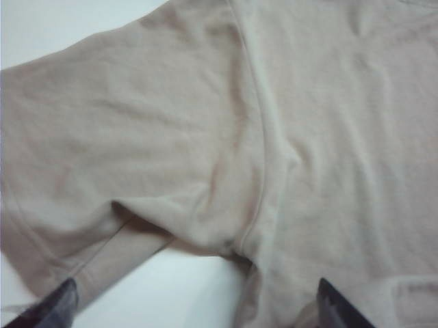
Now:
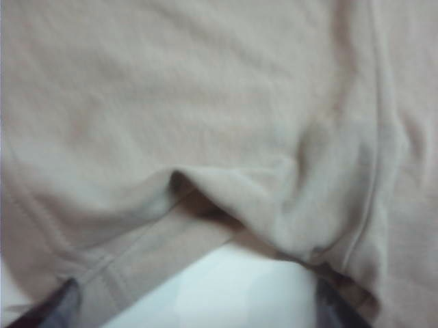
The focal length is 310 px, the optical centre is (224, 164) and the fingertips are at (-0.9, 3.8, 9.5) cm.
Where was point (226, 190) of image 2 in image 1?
[148, 209]
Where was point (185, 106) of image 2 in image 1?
[128, 162]
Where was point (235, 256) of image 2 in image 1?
[172, 257]
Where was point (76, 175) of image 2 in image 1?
[58, 214]
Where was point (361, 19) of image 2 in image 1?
[247, 82]
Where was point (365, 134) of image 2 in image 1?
[255, 159]
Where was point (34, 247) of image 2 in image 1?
[34, 259]
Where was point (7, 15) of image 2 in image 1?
[12, 126]
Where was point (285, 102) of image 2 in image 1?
[199, 146]
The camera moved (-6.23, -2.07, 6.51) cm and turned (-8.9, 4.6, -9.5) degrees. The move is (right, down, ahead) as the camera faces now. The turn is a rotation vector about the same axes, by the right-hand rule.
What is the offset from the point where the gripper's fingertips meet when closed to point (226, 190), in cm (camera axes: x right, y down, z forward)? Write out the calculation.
Match in image 1: (148, 209)
Lens distortion: small
With the camera's turn undone = (148, 209) rotated by (8.9, -4.6, 9.5) degrees = (119, 146)
Shift in x = 119 - 226 = -107 px
Pixels from centre = 119 - 224 = -105 px
Depth = (focal length * move right - pixels from centre * move ahead) / shift = (310 * (-6.23) - (-105) * 6.51) / (-107) = (-1931.3 - (-683.55)) / (-107) = -1247.75 / (-107) = 11.7 cm
Right of the camera = (x - centre x) * depth / focal length = (226 - 224) * 11.7 / 310 = 0.1 cm
Down from the camera = (y - centre y) * depth / focal length = (190 - 164) * 11.7 / 310 = 1.0 cm
Offset = (right, down, depth) - fingertips = (0.1, 1.0, 11.7) - (-0.9, 3.8, 9.5) = (1.0, -2.8, 2.2) cm
Between the fingers? no
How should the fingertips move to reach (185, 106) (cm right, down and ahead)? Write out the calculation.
Match in image 1: (128, 162)
Lens distortion: small
With the camera's turn undone = (128, 162) rotated by (8.9, -4.6, 9.5) degrees = (104, 94)
Shift in x = 104 - 185 = -81 px
Pixels from centre = 104 - 224 = -120 px
Depth = (focal length * move right - pixels from centre * move ahead) / shift = (310 * (-6.23) - (-120) * 6.51) / (-81) = (-1931.3 - (-781.2)) / (-81) = -1150.1 / (-81) = 14.2 cm
Right of the camera = (x - centre x) * depth / focal length = (185 - 224) * 14.2 / 310 = -1.8 cm
Down from the camera = (y - centre y) * depth / focal length = (106 - 164) * 14.2 / 310 = -2.7 cm
Offset = (right, down, depth) - fingertips = (-1.8, -2.7, 14.2) - (-0.9, 3.8, 9.5) = (-0.9, -6.5, 4.7) cm
Between the fingers? no
